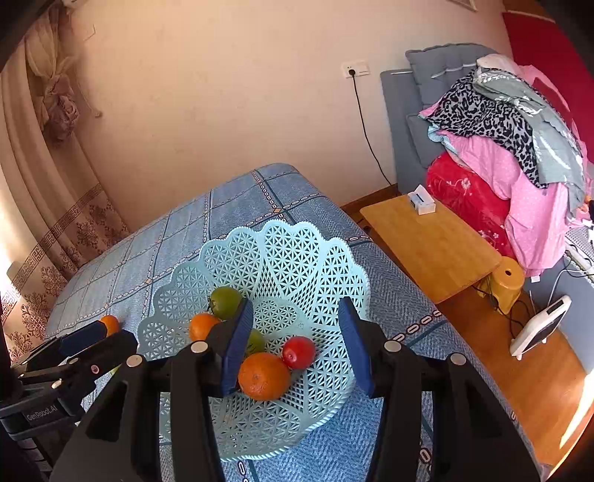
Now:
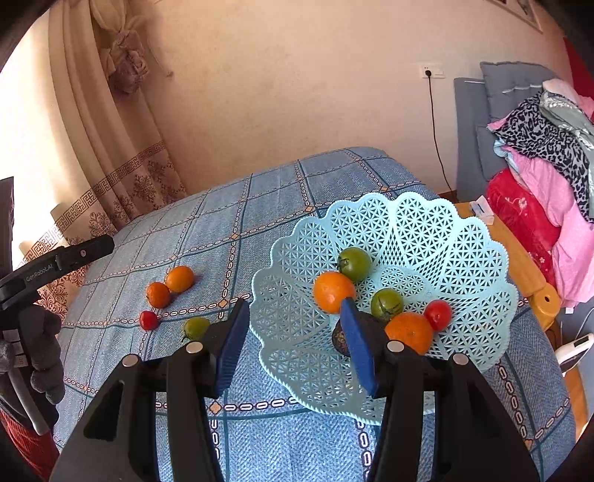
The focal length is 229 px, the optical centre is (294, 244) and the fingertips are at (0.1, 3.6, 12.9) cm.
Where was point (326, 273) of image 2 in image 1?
[199, 316]
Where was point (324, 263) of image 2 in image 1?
[203, 303]
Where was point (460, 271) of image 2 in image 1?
[331, 299]
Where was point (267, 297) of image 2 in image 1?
[151, 343]
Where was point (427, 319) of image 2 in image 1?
[282, 359]
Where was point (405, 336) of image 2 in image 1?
[250, 380]
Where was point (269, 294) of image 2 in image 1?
[153, 339]
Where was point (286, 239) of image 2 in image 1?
[166, 286]
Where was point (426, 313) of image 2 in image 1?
[283, 352]
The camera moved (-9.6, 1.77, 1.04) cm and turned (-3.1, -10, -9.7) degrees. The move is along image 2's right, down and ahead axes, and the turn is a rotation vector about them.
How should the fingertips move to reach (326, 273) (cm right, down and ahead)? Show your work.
Match in image 1: (199, 316)
Lens distortion: too large to triangulate
Estimated depth ≈ 20.3 cm
Right of the camera = (x − centre x) × depth / focal length = (326 − 294) × 20.3 / 229 = 2.8 cm
Down from the camera = (y − centre y) × depth / focal length = (273 − 244) × 20.3 / 229 = 2.6 cm
From the fingertips = (right, down, depth) − fingertips = (2.8, 2.6, 20.3) − (0.1, 3.6, 12.9) = (2.7, -1.0, 7.4) cm
Between the fingers? no
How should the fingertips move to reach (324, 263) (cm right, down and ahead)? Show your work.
Match in image 1: (203, 303)
Lens distortion: too large to triangulate
Estimated depth ≈ 23.6 cm
Right of the camera = (x − centre x) × depth / focal length = (324 − 294) × 23.6 / 229 = 3.1 cm
Down from the camera = (y − centre y) × depth / focal length = (263 − 244) × 23.6 / 229 = 2.0 cm
From the fingertips = (right, down, depth) − fingertips = (3.1, 2.0, 23.6) − (0.1, 3.6, 12.9) = (3.0, -1.6, 10.7) cm
Between the fingers? no
